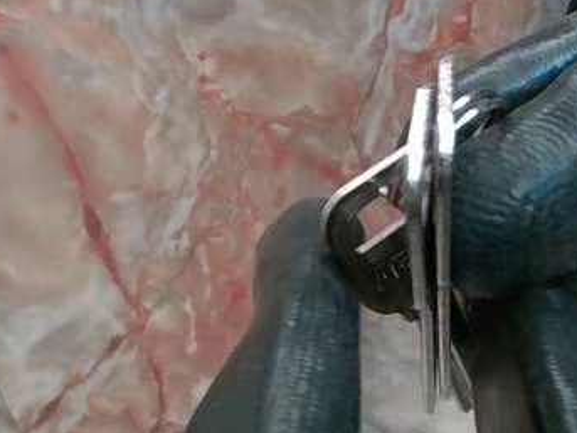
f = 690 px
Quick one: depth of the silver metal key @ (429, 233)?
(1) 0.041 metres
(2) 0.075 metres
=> 2
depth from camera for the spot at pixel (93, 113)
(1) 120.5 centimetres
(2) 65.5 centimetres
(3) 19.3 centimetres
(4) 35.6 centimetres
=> 2
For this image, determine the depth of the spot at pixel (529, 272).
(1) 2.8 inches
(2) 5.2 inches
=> 1
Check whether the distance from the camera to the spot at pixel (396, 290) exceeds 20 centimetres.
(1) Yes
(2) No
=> 2
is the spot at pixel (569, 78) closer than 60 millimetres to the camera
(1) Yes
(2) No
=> 2
